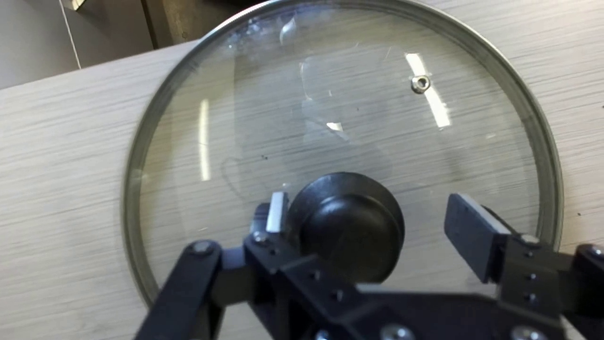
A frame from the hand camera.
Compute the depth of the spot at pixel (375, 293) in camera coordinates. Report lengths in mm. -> approx. 96 mm
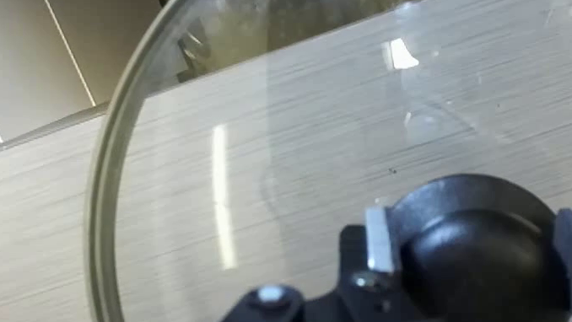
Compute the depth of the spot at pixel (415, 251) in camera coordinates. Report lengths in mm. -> approx. 153 mm
